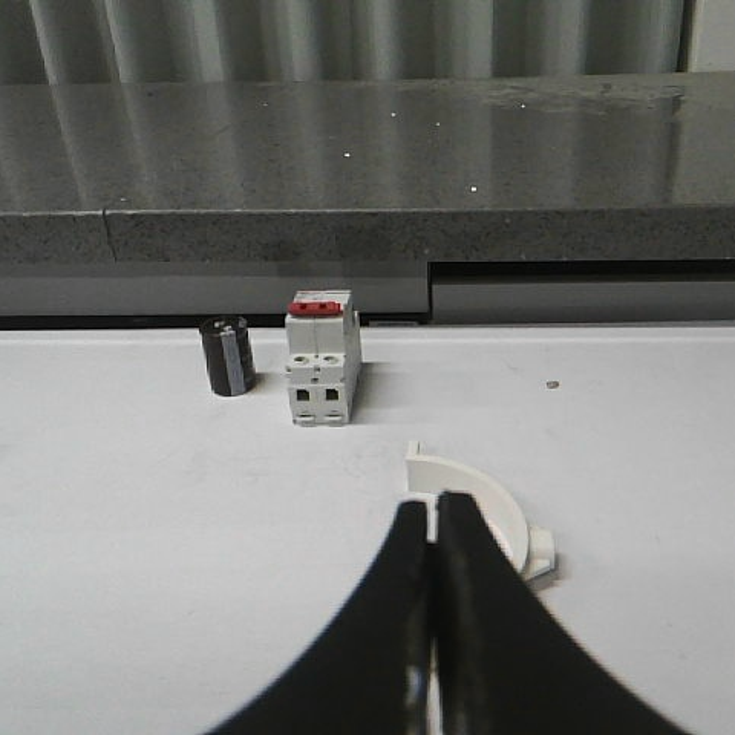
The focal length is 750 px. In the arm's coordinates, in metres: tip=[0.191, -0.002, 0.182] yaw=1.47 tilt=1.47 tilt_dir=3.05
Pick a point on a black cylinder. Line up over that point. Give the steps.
Black cylinder: pixel (227, 345)
Going straight down, the gripper lands: below the picture
Error right in the picture ≈ -0.146 m
Error up in the picture ≈ 0.341 m
Picture right, in the arm's axes = (cos(yaw), sin(yaw)) = (cos(1.47), sin(1.47)) = (0.101, 0.995)
Picture up, in the arm's axes = (-sin(yaw), cos(yaw)) = (-0.995, 0.101)
Move = error right × picture right + error up × picture up = -0.146 × (0.101, 0.995) + 0.341 × (-0.995, 0.101) = (-0.354, -0.111) m
New position = tip + move = (0.191, -0.002) + (-0.354, -0.111) = (-0.163, -0.113) m
Distance to move = √((-0.354)² + (-0.111)²) = 0.371 m
Lined up already (within 0.02 m)? 0.371 ≥ 0.02, so no
